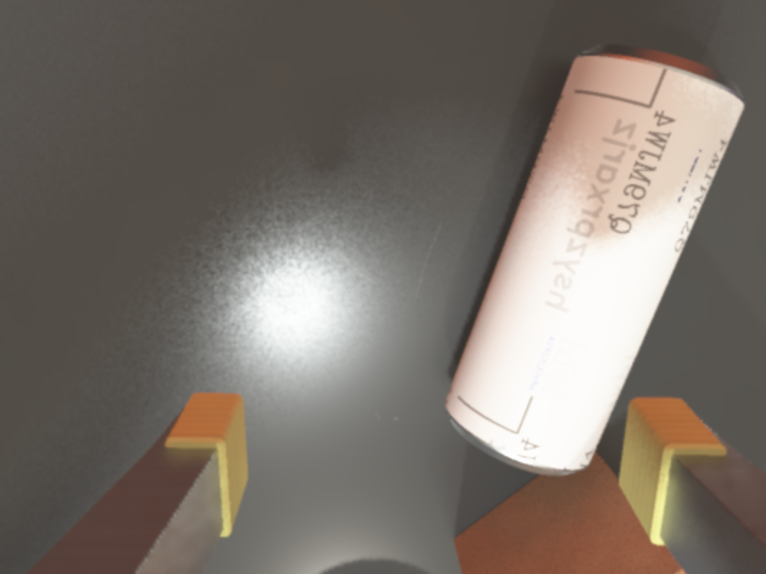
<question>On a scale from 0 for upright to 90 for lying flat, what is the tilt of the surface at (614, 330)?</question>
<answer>74°</answer>
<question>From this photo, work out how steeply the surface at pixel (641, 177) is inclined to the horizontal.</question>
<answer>8°</answer>
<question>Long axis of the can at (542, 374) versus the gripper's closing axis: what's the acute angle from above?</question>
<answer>72°</answer>
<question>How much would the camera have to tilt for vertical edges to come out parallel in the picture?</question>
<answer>77°</answer>
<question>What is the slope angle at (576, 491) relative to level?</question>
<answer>90°</answer>
